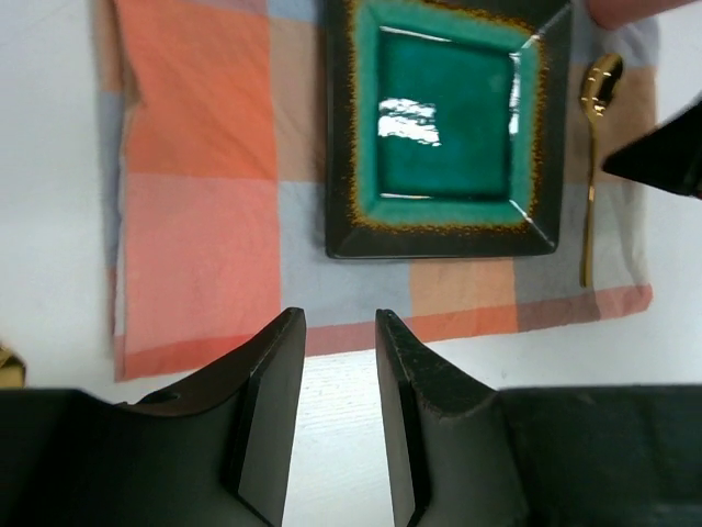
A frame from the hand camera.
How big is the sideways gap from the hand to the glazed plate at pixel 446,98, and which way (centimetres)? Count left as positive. -7.7
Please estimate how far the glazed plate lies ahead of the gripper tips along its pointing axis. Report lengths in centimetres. 22.4
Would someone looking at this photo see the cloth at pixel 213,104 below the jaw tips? no
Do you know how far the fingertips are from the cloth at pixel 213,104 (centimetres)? 18.4
